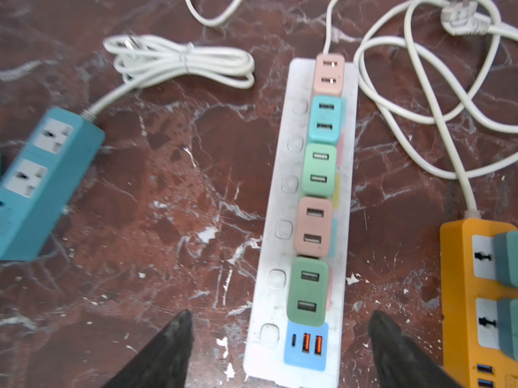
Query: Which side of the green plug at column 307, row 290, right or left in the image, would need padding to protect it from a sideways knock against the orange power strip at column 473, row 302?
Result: right
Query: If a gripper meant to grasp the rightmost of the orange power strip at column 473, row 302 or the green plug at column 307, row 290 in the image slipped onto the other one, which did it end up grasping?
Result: the green plug
